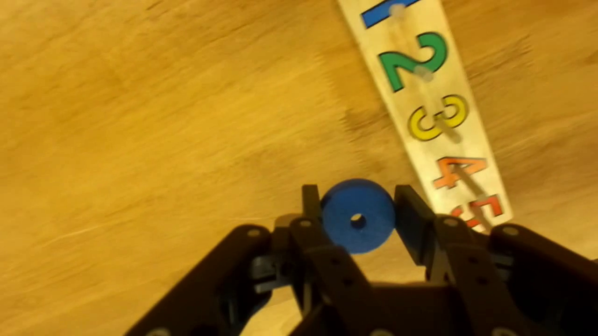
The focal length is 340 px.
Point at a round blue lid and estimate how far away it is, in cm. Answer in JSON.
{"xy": [345, 219], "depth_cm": 16.3}
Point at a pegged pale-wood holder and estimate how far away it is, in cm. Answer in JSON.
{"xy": [423, 88], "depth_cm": 23.4}
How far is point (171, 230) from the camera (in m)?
0.293
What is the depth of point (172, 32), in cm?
22.3
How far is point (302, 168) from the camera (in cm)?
26.5
